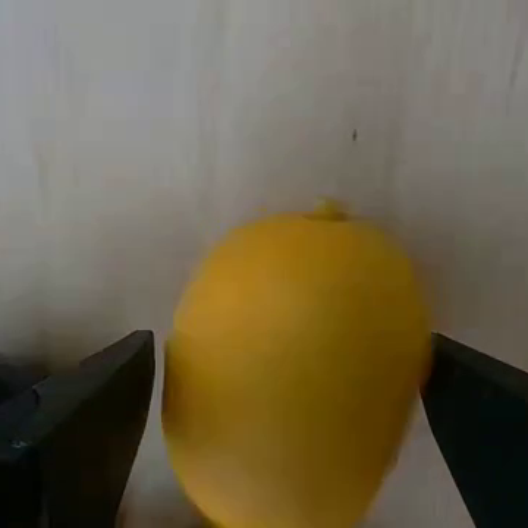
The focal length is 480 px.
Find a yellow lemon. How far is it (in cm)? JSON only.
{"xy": [295, 368], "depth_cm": 8.6}
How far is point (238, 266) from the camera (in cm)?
9.5
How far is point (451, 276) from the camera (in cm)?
12.8
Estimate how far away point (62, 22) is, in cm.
11.9
